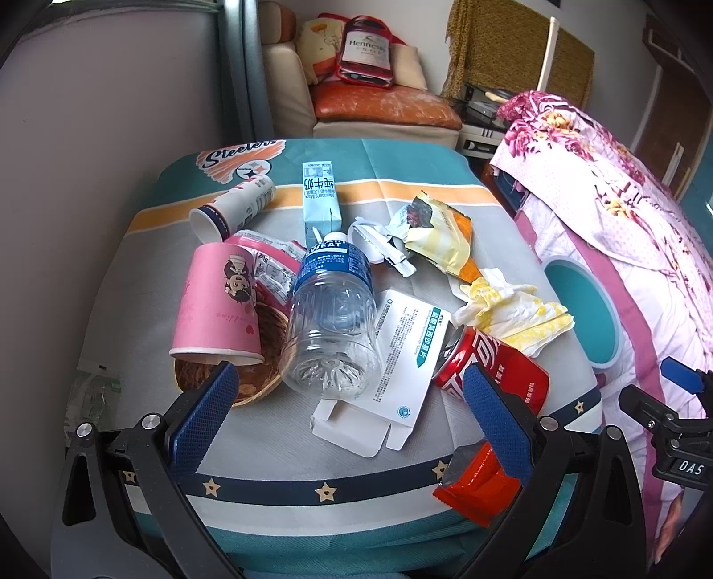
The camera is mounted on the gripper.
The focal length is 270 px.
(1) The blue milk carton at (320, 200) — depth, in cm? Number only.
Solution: 27.7
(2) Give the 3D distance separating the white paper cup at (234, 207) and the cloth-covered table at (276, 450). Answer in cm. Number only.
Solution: 24.8
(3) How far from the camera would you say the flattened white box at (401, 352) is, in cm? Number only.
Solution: 20.7
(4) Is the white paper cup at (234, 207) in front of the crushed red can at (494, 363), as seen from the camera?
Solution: no
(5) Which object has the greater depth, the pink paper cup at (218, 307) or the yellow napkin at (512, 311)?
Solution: yellow napkin
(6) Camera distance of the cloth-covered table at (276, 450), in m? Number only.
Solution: 0.177
